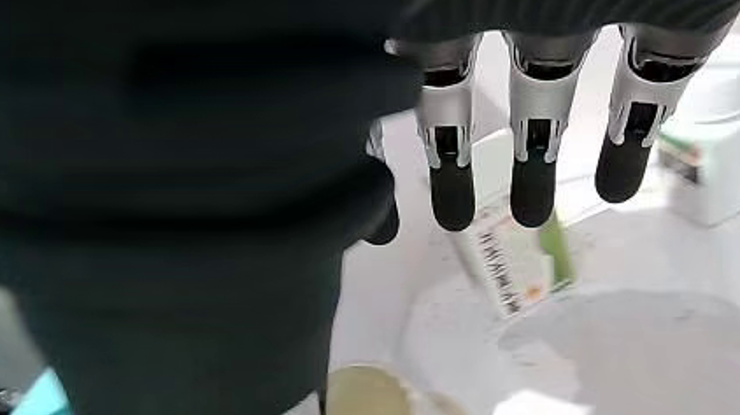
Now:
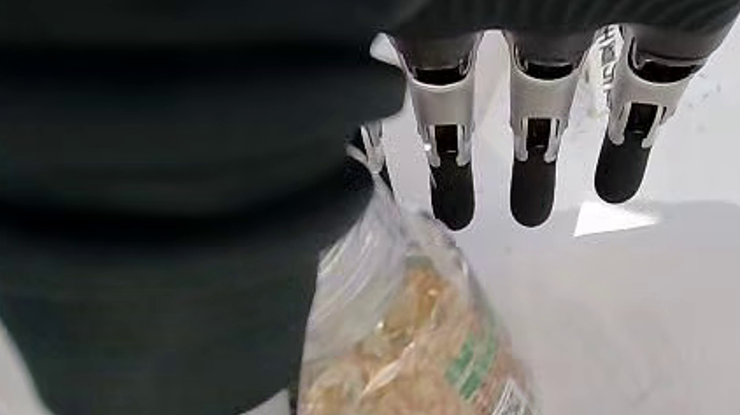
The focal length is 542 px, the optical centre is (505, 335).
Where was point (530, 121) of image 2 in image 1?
on the gripper
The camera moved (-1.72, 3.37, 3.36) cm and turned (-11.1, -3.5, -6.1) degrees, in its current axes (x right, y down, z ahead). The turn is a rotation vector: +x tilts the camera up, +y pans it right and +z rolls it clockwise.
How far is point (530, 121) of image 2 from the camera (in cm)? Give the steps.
Same point in image 1: it moves with the camera, so can't triangulate
Estimated depth ≈ 13.3 cm
